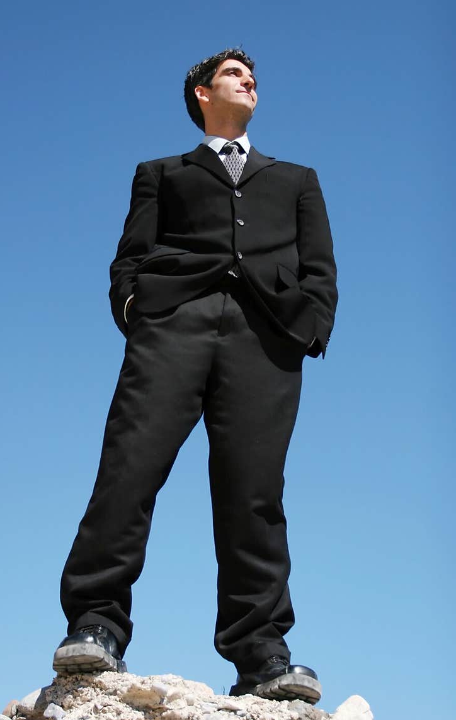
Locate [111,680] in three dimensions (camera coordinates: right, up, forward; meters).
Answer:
(-0.45, -1.23, 3.75)

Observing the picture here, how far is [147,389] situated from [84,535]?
0.66 m

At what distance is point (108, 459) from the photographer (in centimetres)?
407

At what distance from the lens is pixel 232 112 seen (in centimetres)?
478

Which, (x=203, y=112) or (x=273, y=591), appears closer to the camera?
(x=273, y=591)

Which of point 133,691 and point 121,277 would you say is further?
point 121,277

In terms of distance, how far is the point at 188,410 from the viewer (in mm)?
4173

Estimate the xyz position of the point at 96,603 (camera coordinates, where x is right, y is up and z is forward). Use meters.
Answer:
(-0.52, -0.96, 3.83)

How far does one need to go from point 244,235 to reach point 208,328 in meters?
0.47

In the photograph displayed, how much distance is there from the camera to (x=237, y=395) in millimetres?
4217

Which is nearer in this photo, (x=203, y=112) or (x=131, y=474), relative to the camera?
(x=131, y=474)

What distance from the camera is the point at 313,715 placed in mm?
3681

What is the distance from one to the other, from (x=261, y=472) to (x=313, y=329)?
2.31 ft

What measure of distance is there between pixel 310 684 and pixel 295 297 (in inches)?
64.5

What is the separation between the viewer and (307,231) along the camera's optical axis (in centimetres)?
468

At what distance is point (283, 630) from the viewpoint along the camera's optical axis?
4061 mm

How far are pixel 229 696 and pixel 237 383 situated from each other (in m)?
1.29

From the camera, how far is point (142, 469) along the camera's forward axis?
158 inches

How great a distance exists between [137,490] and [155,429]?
0.27 meters

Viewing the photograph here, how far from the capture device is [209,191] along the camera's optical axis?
4.53 metres

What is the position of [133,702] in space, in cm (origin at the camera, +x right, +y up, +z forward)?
(-36, -131, 373)
